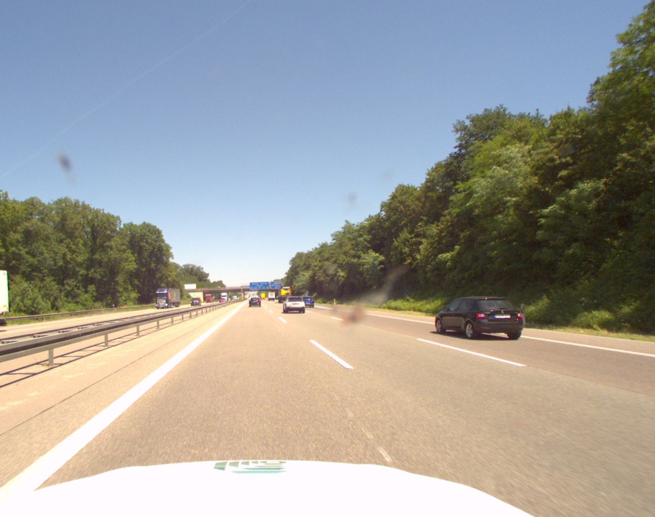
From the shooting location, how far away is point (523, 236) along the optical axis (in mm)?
33588

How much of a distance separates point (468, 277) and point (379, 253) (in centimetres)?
3099

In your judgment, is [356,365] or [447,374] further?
[356,365]

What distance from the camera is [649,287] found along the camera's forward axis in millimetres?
22469

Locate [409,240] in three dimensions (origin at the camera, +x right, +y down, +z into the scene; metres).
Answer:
(8.85, -1.89, 54.05)

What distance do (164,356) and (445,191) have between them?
144ft

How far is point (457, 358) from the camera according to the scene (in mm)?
11107

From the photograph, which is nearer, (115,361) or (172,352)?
(115,361)

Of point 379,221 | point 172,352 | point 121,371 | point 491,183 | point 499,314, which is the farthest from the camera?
point 379,221

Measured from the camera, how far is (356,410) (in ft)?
19.5

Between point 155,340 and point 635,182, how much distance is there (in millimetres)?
25226

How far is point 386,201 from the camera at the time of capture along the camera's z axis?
73045mm

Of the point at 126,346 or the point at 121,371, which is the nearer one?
the point at 121,371

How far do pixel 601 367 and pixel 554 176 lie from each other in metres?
22.4

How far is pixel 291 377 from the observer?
818 centimetres

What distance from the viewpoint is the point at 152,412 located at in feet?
17.7

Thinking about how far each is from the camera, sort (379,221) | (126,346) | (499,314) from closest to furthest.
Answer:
(126,346) → (499,314) → (379,221)

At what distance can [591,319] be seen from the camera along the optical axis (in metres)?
21.5

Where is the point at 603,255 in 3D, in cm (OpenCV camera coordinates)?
(1395, -3, 2644)

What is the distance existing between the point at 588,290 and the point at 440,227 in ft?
65.8

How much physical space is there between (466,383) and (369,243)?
65011 millimetres

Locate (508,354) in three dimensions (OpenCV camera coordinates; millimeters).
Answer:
(4366, 2402, 11998)

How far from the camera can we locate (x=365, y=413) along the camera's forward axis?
5.79 metres
